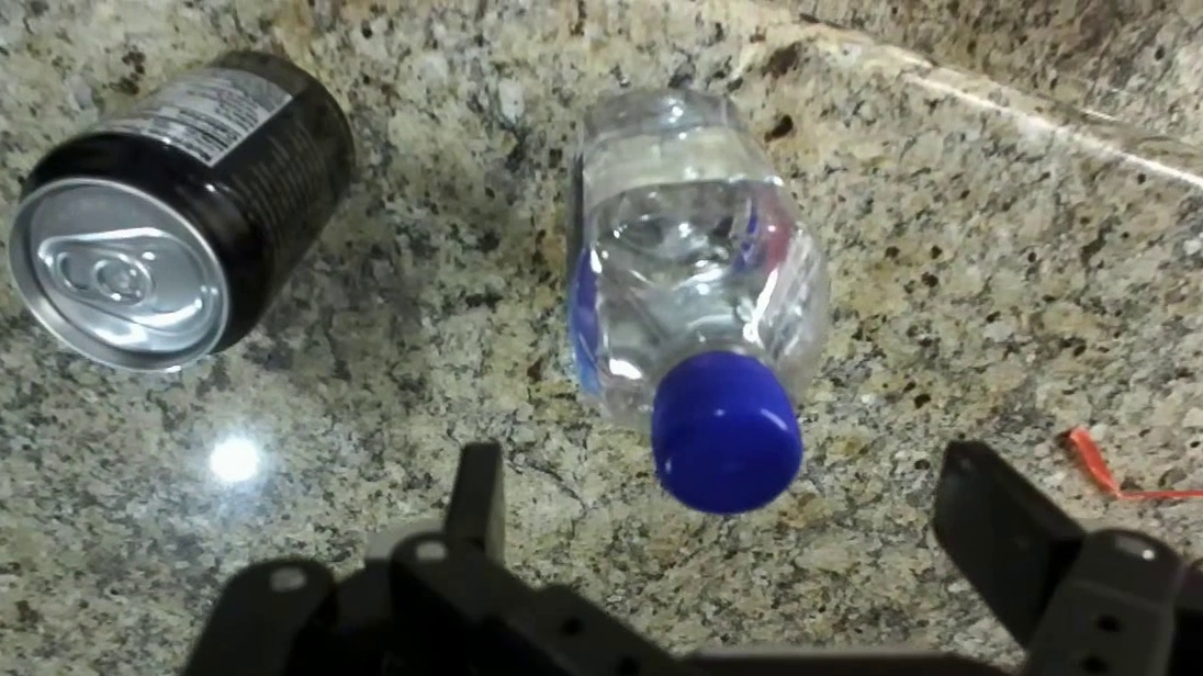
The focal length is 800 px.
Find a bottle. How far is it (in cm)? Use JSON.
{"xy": [695, 261], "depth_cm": 18.7}
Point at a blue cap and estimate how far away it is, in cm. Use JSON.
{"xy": [724, 431], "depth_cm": 15.7}
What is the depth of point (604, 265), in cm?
19.3
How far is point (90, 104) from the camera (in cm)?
29.9
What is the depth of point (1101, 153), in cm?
30.7
